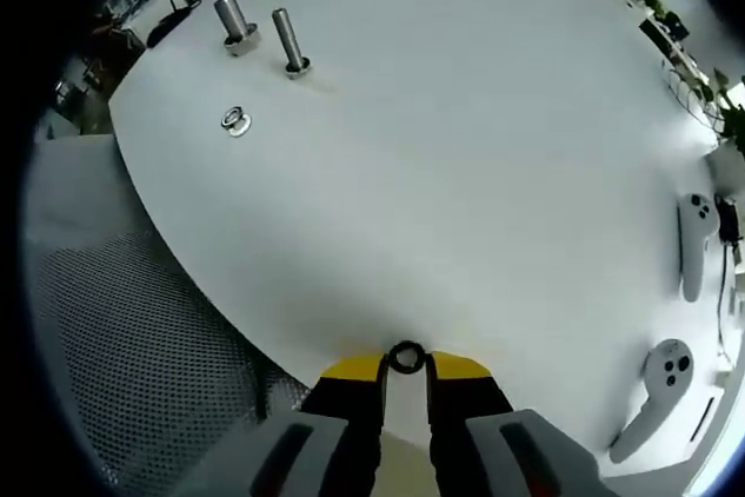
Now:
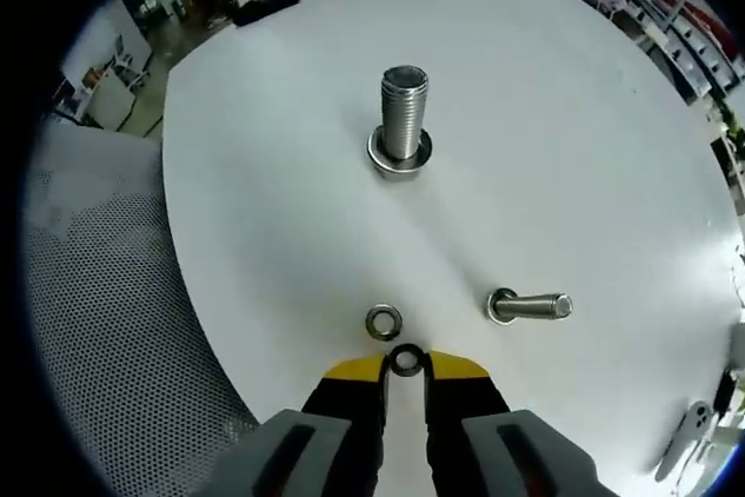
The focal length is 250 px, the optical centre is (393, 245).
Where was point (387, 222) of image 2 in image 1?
[239, 70]
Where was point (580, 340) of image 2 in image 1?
[415, 75]
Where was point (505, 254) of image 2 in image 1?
[316, 50]
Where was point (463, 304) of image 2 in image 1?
[286, 81]
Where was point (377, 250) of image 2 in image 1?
[233, 84]
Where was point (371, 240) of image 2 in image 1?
[230, 82]
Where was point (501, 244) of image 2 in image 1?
[313, 47]
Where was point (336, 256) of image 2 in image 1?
[211, 99]
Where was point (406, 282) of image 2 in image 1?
[249, 88]
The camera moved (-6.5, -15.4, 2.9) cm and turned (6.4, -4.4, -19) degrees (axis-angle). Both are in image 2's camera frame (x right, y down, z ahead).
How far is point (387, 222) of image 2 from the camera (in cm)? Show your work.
In image 1: (239, 70)
Lens distortion: too large to triangulate
Depth: about 14.1 cm
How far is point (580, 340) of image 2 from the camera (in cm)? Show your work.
In image 1: (415, 75)
Lens distortion: too large to triangulate
Depth: about 12.5 cm
